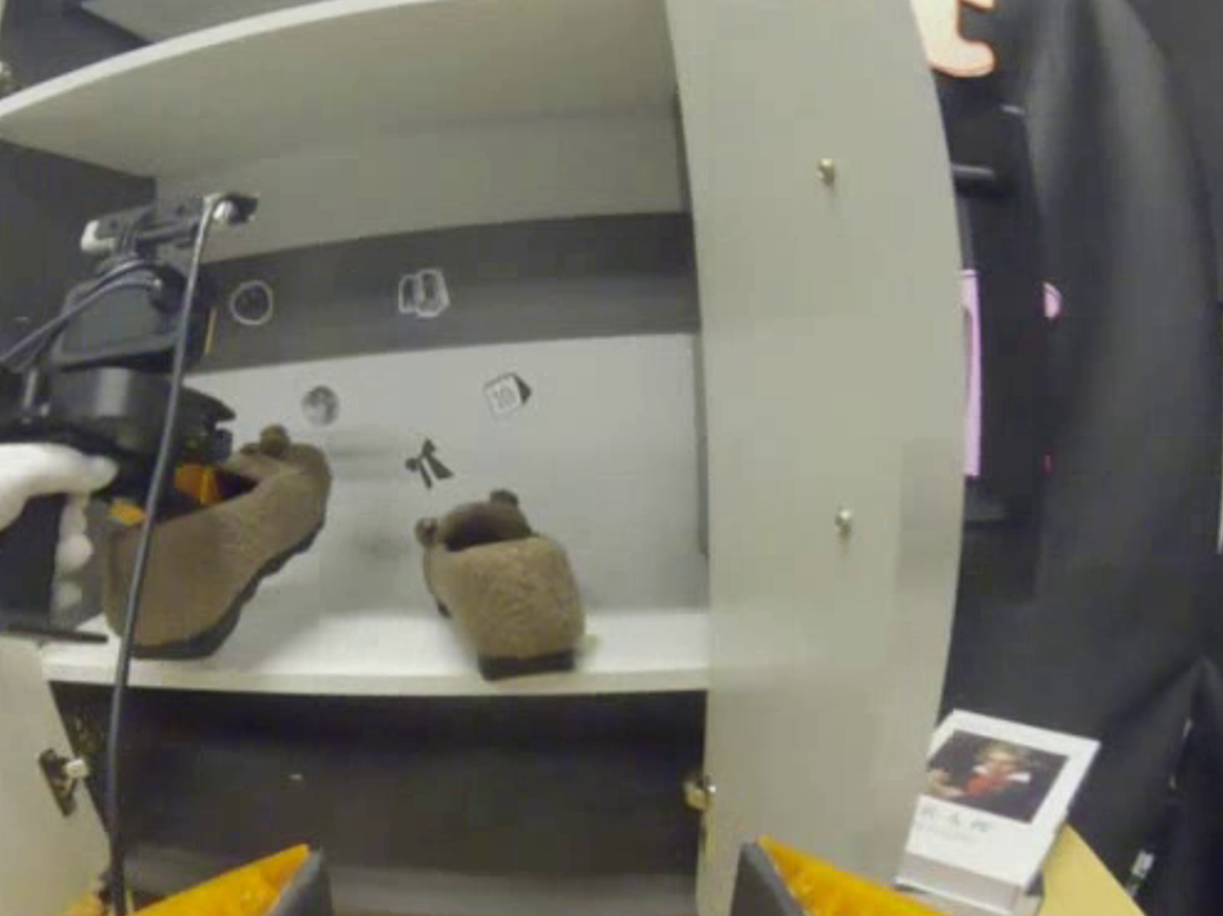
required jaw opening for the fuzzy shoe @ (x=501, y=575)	7.5 cm
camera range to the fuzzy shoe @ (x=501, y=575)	41.6 cm
